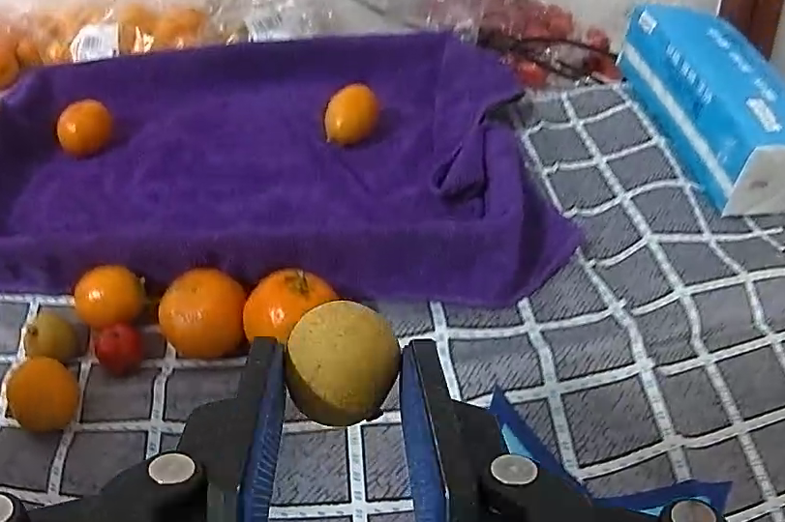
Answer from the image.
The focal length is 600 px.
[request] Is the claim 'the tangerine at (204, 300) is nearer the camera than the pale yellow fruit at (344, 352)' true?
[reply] no
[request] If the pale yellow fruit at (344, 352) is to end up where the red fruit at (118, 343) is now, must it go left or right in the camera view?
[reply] left
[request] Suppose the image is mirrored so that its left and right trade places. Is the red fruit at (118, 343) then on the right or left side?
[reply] right
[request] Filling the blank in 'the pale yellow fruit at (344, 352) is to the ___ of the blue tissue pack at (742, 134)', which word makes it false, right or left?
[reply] right
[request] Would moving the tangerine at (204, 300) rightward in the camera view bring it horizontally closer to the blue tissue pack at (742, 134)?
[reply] yes
